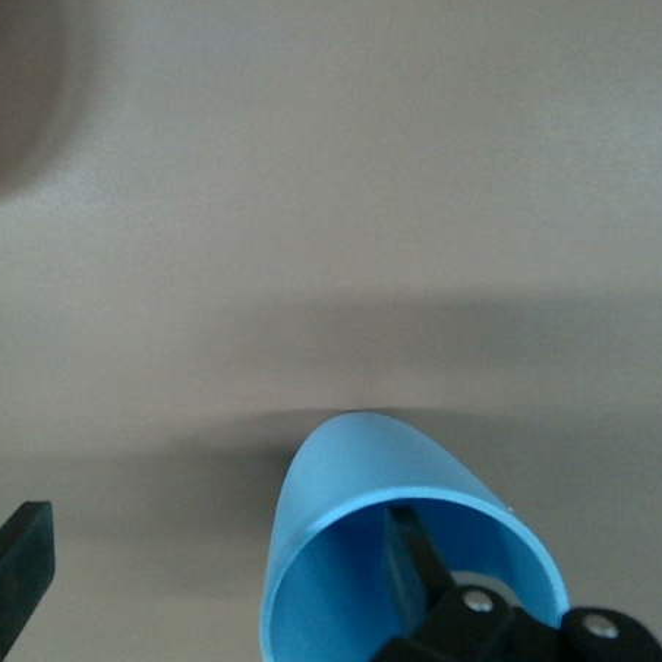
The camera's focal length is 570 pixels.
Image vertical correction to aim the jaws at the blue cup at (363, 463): up
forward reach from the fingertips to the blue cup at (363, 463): 0.7 cm
